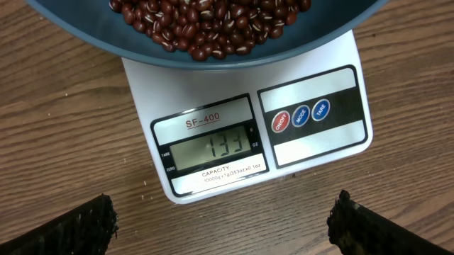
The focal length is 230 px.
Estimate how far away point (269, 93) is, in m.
0.154
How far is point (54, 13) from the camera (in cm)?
7.1
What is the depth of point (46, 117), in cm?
16.9
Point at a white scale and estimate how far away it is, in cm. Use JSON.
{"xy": [243, 126], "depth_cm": 15.5}
